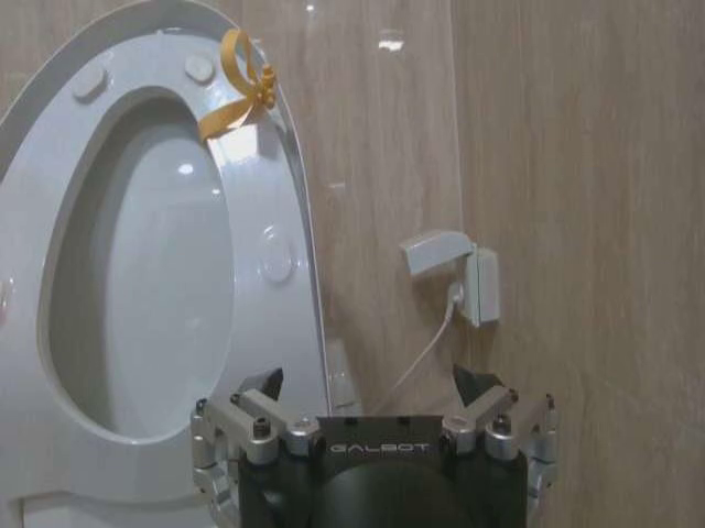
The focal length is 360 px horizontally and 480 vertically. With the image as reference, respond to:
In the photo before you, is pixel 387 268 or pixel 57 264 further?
pixel 387 268

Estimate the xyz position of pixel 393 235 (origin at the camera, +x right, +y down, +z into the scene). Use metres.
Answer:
(0.066, -0.049, 0.642)

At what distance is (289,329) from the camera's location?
353 mm

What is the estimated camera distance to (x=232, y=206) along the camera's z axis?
15.01 inches

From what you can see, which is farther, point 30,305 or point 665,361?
point 30,305

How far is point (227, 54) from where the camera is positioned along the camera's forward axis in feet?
1.133

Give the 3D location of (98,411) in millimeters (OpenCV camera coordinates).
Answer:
(-293, 119, 398)

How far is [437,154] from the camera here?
2.128 ft

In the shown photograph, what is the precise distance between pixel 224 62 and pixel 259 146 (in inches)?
2.89

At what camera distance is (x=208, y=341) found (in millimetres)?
425

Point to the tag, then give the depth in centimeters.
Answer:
(255, 96), 39.4 centimeters

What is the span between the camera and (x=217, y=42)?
17.90 inches

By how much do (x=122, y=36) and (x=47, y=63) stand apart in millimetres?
87

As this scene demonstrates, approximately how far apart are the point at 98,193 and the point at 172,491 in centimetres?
27.3

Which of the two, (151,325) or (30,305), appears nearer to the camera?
(30,305)

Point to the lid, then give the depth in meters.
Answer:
[144, 265], 0.430 meters

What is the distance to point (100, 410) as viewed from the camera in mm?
399

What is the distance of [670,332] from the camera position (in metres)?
0.286

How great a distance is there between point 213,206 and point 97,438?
22.1 centimetres
